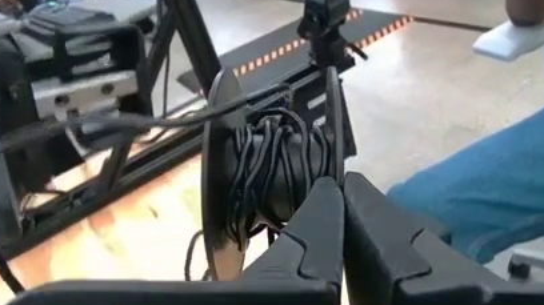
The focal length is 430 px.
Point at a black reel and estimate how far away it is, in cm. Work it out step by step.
Location: (268, 153)
Endpoints: (201, 209), (345, 145)
Span in pixels = √((345 − 201)² + (209 − 145)²) = 158 px
Real span ≈ 4.2 cm
Depth = focal length × real span / span in pixels = 430 × 4.2 / 158 = 11.4 cm
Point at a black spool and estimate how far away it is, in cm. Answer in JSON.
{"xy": [287, 196], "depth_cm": 12.6}
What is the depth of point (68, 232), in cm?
65.4
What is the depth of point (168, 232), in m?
0.596
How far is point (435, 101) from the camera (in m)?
2.133
